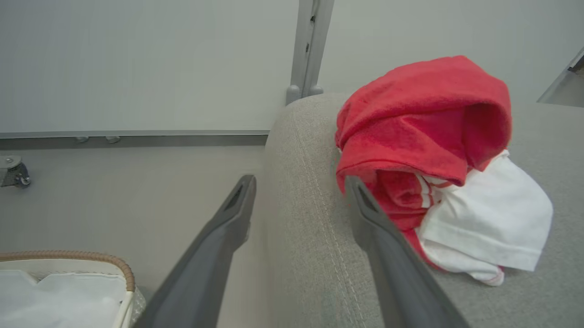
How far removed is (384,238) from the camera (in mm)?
73

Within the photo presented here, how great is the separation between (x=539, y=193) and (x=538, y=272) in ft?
0.213

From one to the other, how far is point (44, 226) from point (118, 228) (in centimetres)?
17.4

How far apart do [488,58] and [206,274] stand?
3.218ft

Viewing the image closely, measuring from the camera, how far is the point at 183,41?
523mm

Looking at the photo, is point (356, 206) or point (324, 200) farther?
point (324, 200)

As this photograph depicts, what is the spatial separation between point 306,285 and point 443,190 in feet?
0.483

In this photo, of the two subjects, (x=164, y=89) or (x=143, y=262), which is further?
(x=164, y=89)

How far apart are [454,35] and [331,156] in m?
0.648

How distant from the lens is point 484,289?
160mm

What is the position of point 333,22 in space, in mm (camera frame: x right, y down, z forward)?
(106, -356, 556)

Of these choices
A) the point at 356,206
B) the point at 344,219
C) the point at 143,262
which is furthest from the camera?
the point at 143,262

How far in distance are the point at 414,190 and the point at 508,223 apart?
7.3 cm

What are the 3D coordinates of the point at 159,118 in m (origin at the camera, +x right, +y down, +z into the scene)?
(-0.387, -0.130, 0.648)

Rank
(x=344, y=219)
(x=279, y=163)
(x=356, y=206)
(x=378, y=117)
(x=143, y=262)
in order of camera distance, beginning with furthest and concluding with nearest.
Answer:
(x=143, y=262)
(x=279, y=163)
(x=344, y=219)
(x=378, y=117)
(x=356, y=206)

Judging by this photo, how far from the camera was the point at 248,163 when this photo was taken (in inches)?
28.81

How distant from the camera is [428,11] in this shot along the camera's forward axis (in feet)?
1.862

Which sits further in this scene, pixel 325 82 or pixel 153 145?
pixel 153 145

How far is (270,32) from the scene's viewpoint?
54.4 cm

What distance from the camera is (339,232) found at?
21.5 cm

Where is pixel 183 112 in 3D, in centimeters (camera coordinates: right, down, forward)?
(-31.5, -14.8, 64.9)

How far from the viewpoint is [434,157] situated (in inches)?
5.16

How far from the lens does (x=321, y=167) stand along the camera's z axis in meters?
0.273
